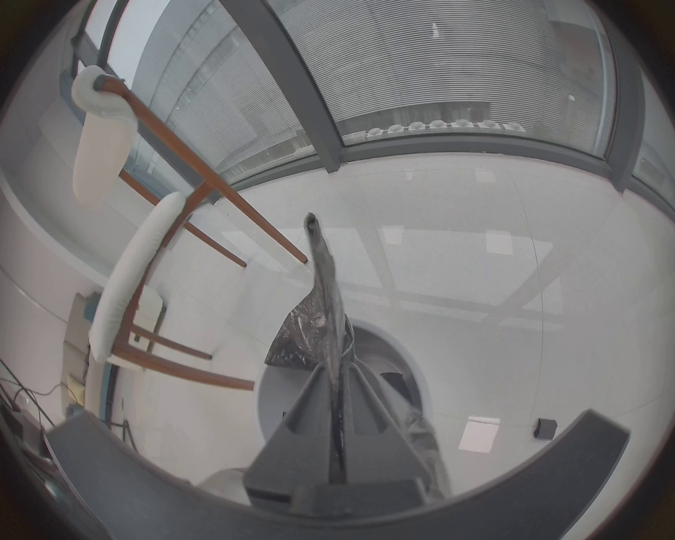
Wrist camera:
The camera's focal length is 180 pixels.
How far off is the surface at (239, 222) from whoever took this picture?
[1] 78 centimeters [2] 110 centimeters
[2]
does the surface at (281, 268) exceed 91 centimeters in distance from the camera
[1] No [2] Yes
[1]
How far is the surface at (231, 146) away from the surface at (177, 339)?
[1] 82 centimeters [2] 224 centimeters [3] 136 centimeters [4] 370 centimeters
[3]
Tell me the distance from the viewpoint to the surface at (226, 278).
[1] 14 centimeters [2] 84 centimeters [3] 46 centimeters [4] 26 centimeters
[2]
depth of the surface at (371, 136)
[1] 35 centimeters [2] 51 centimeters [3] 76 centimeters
[3]
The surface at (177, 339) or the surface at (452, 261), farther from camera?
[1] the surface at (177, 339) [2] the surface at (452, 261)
[1]
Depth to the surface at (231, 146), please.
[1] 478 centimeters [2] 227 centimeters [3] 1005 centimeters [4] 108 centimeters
[4]
